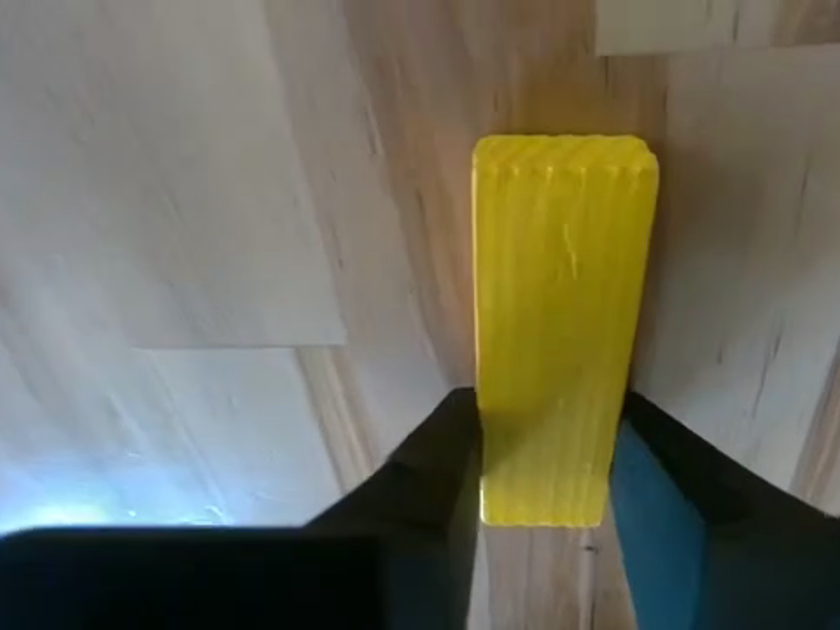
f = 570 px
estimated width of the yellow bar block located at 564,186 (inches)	0.9
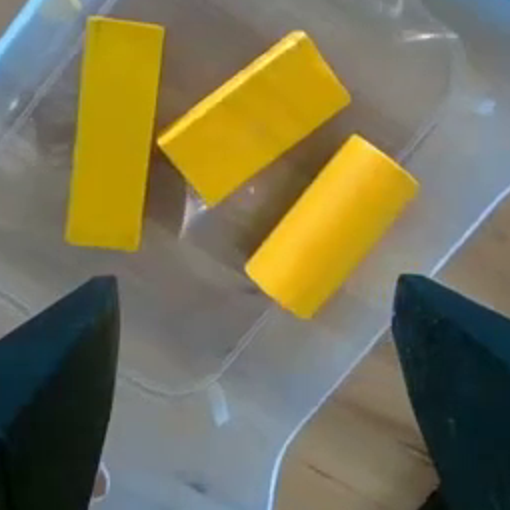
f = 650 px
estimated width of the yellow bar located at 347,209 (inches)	1.2
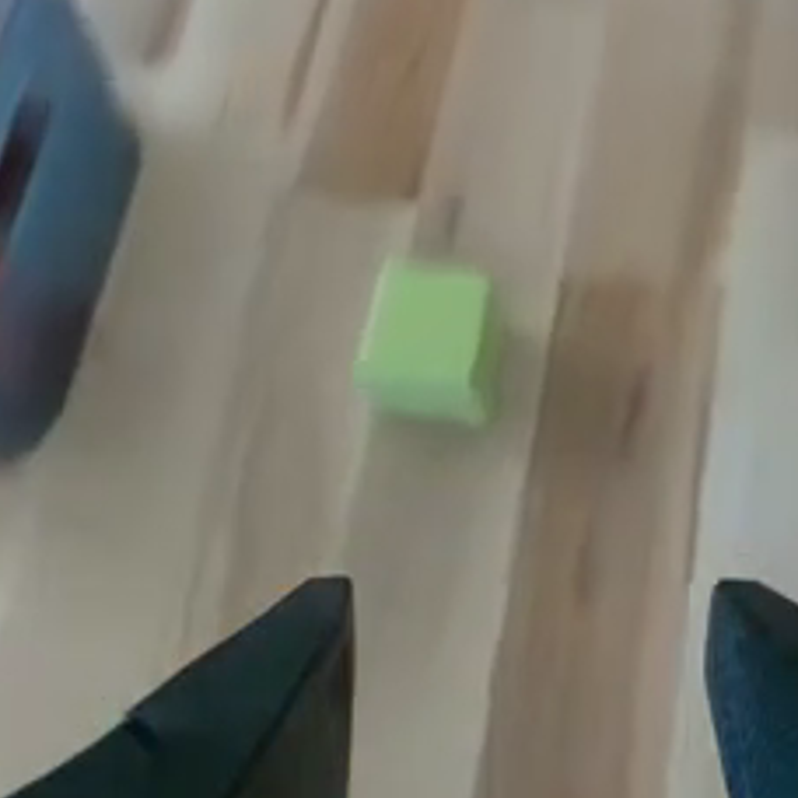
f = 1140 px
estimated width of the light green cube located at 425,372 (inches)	1.3
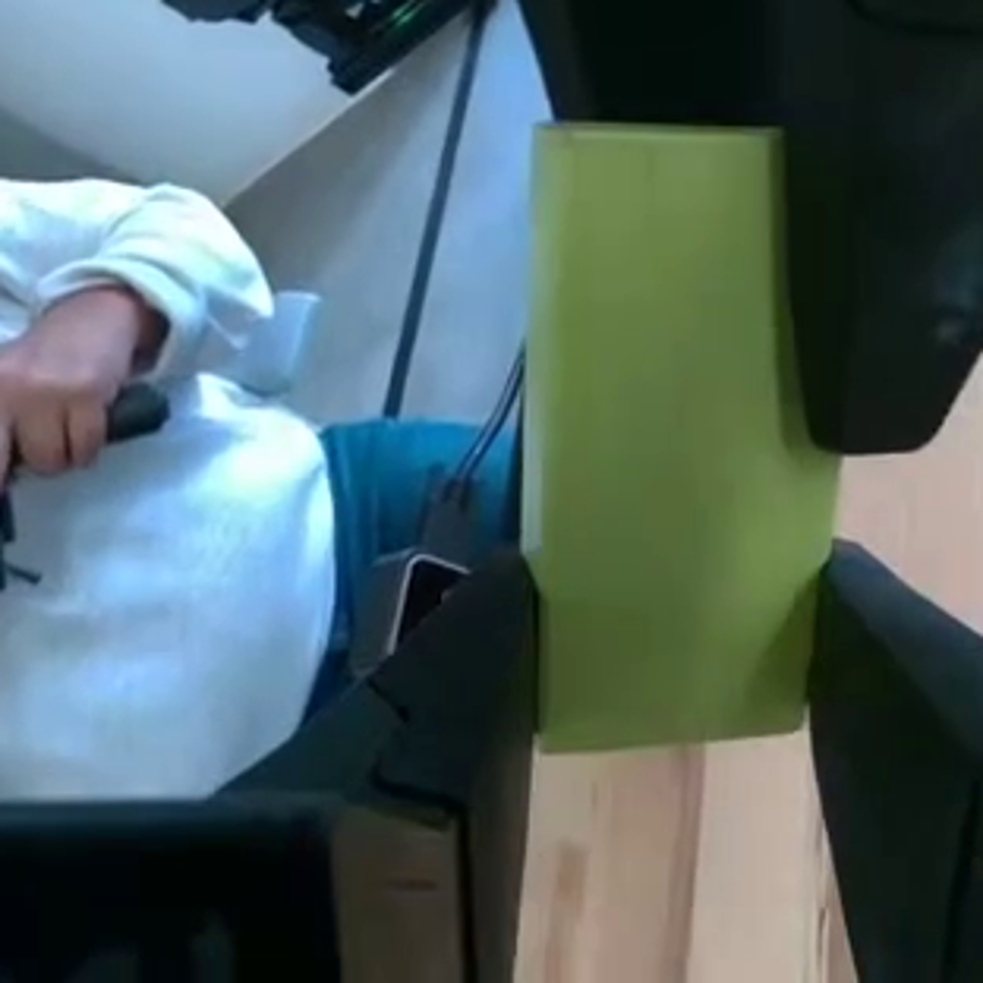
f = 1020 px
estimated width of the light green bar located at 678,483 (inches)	1.0
